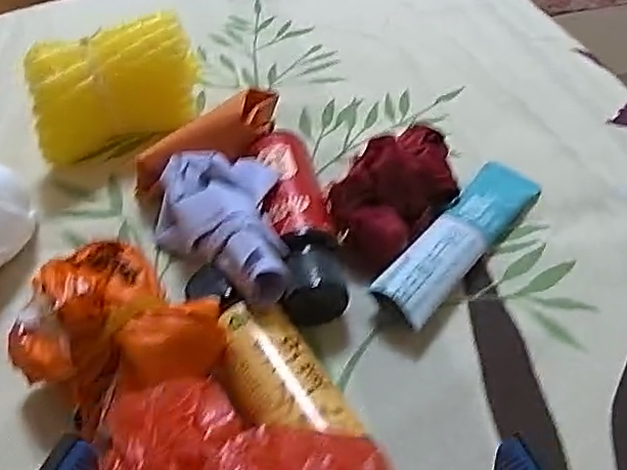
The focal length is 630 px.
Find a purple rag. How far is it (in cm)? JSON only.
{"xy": [223, 220], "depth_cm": 17.3}
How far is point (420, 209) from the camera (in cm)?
20.5
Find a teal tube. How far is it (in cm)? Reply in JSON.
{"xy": [453, 246], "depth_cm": 19.3}
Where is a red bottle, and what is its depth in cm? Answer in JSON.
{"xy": [300, 220], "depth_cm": 18.6}
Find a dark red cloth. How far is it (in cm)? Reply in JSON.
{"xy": [397, 184], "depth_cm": 20.0}
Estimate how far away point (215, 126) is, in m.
0.211
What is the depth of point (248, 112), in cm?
21.7
